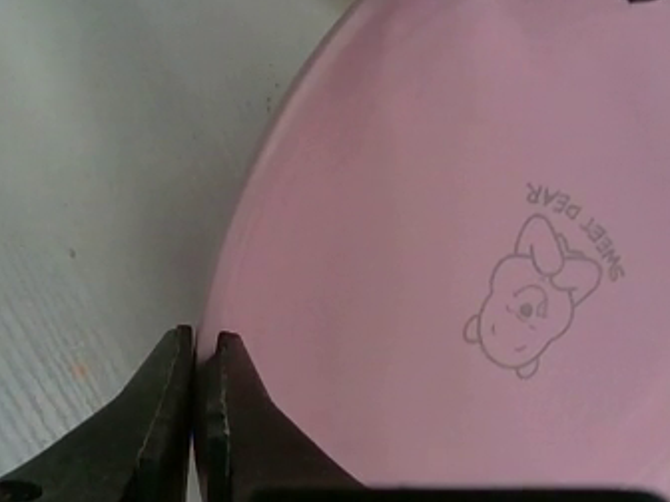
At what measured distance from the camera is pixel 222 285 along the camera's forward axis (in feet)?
0.488

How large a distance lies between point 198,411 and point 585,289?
102 millimetres

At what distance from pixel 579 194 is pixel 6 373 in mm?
192

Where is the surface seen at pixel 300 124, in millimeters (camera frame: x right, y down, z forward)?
(-7, -24, 152)

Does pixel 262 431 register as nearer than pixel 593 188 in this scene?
Yes

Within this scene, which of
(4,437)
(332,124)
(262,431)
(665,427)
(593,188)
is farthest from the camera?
(4,437)

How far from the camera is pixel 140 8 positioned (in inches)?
10.73

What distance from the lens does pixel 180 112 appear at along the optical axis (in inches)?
10.77

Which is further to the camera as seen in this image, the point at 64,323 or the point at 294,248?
the point at 64,323

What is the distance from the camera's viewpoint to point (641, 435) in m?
0.201

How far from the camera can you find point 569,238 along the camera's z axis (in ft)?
0.595

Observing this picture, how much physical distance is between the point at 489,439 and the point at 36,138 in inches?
7.08

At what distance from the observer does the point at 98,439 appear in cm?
8.8

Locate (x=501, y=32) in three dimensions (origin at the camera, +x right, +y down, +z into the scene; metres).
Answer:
(0.033, -0.044, 0.165)

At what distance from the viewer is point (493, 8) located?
16.2cm

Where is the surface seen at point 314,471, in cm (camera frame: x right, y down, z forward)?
(-0.2, 2.3, 8.3)

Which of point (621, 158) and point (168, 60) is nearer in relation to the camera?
point (621, 158)

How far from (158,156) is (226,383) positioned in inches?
6.86

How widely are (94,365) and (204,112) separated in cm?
9.7

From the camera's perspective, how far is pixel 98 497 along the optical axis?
0.231ft

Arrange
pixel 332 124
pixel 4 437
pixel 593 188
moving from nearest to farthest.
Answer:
pixel 332 124 → pixel 593 188 → pixel 4 437

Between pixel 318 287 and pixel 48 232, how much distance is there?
14.0 centimetres

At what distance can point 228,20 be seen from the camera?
278mm
